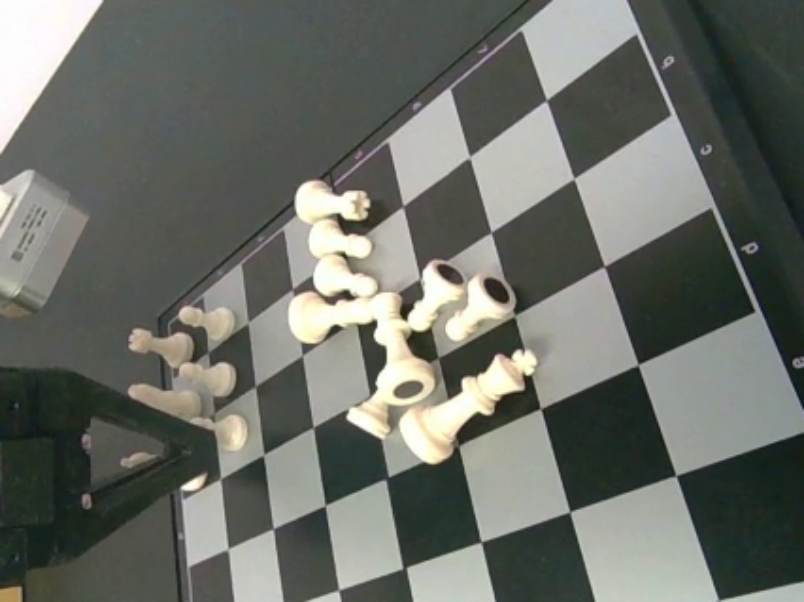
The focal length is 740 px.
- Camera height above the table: 202 mm.
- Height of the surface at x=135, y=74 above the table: 0 mm.
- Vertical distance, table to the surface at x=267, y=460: 16 mm.
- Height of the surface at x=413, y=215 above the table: 15 mm.
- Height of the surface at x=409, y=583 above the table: 15 mm.
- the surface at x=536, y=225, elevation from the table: 15 mm.
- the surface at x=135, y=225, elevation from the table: 0 mm.
